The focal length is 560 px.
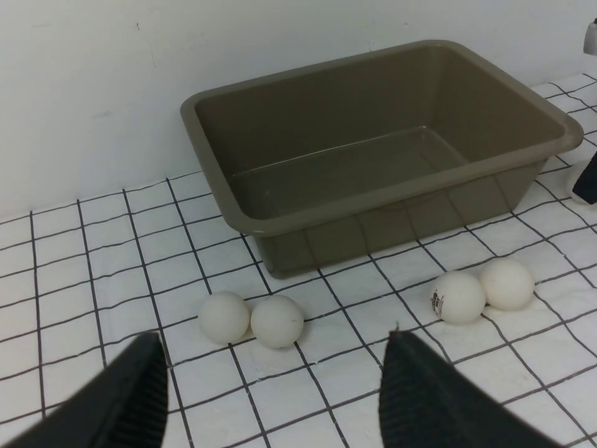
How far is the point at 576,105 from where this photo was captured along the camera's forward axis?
0.702 m

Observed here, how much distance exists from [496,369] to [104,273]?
33.9 centimetres

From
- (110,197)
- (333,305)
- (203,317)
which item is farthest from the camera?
(110,197)

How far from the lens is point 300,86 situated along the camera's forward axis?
0.571 meters

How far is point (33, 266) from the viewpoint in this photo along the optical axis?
1.693 feet

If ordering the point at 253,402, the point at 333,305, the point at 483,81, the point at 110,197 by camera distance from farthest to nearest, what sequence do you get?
the point at 110,197 > the point at 483,81 > the point at 333,305 > the point at 253,402

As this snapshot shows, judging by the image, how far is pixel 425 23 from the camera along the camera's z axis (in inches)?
23.96

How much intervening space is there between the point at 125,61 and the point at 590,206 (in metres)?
0.461

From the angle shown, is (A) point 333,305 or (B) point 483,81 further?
(B) point 483,81

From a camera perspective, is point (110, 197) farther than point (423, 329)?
Yes

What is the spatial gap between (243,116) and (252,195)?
80mm

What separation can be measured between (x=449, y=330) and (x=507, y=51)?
384mm

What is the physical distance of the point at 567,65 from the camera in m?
0.723

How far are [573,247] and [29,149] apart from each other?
1.684 ft

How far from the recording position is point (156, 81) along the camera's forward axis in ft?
1.766

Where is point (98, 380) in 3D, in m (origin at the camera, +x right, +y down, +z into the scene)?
(-0.033, 0.026, 0.091)

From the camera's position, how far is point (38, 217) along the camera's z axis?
0.570 meters

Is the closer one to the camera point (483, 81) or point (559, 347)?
point (559, 347)

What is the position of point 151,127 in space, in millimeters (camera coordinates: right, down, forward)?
(-150, -99, 567)

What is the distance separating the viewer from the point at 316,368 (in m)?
0.422

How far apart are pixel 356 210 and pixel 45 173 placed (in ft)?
1.084

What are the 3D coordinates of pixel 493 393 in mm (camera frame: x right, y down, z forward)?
(136, 119, 404)

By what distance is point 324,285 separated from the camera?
1.593 ft
